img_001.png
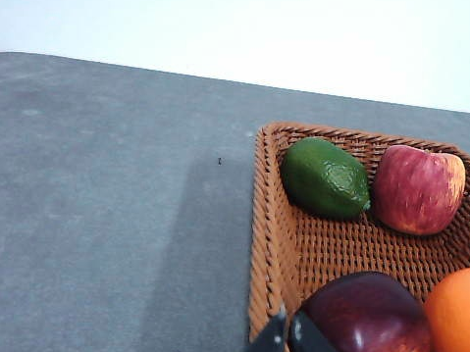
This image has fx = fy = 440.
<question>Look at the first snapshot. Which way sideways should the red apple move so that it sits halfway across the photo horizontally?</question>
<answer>left</answer>
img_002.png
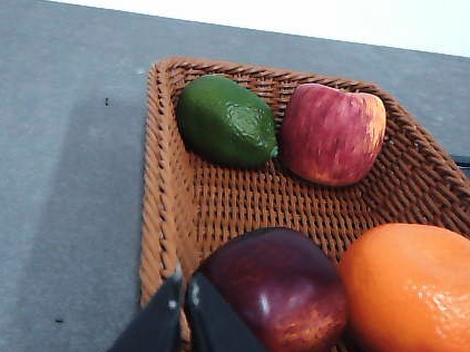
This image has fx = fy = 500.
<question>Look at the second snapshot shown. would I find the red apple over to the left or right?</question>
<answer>right</answer>
